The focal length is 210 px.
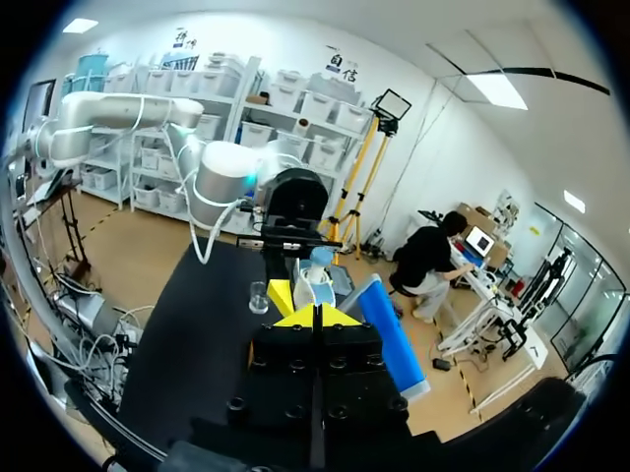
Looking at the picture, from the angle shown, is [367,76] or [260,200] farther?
[367,76]

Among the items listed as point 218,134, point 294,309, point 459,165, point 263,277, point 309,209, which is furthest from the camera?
point 459,165

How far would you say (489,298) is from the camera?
3.894ft

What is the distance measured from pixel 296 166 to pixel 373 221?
2.541 m

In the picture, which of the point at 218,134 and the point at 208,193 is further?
the point at 218,134

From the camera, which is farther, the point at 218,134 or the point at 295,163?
the point at 218,134

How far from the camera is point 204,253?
708mm

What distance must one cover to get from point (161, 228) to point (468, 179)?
421.5 cm

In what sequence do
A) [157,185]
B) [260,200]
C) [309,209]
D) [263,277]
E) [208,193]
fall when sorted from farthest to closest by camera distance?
1. [157,185]
2. [263,277]
3. [208,193]
4. [260,200]
5. [309,209]

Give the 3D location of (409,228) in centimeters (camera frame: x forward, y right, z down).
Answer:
(264.9, 122.2, -1.7)

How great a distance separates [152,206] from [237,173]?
2.222 metres

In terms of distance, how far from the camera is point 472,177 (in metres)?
2.607

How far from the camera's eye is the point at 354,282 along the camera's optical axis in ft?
7.139

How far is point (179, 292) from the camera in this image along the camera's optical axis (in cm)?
51.2

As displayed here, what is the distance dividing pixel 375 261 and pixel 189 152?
2.611 m

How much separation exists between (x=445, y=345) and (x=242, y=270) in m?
1.942

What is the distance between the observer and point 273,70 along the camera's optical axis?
172.2 cm

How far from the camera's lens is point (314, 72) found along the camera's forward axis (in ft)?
5.880

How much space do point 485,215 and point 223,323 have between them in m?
3.967

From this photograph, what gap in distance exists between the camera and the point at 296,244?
0.841 ft

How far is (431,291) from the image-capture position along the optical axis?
162.4cm

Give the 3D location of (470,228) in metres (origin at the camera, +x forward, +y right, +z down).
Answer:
(2.622, 2.350, -0.019)

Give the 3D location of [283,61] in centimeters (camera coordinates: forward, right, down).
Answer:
(168.4, -38.3, -183.0)
